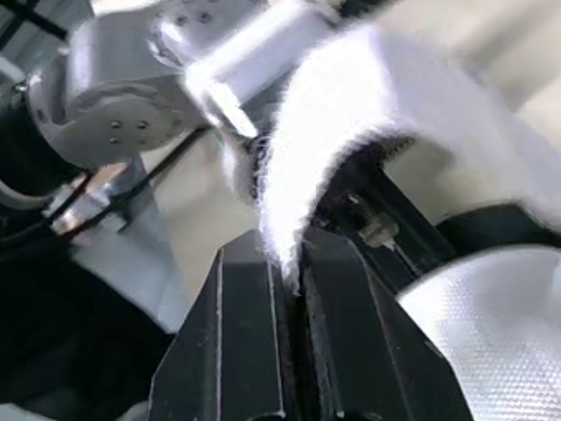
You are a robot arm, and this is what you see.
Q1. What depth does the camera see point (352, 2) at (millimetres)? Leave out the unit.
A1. 227

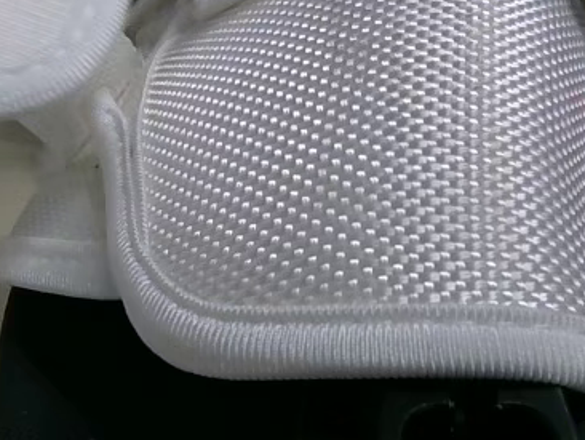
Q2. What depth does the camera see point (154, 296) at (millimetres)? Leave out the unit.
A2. 65

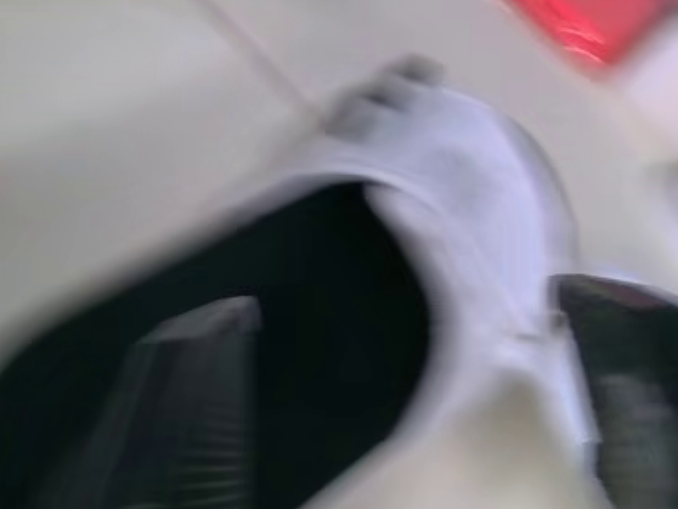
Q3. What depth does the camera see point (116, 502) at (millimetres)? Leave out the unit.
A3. 63

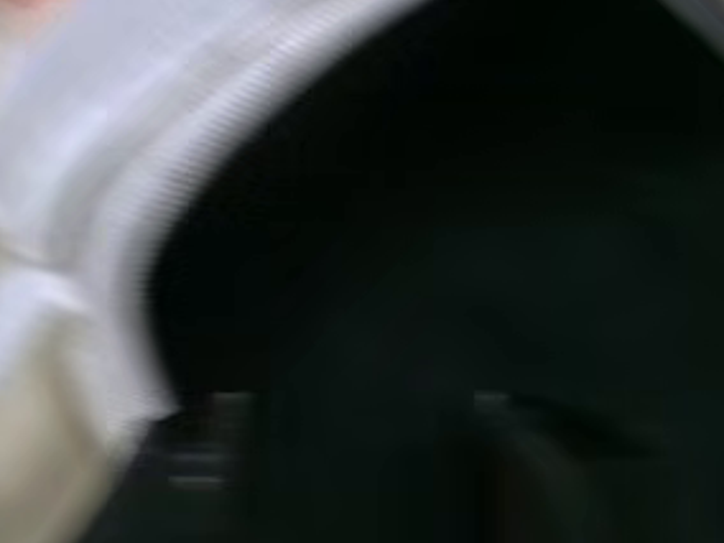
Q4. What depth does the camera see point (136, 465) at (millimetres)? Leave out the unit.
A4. 79

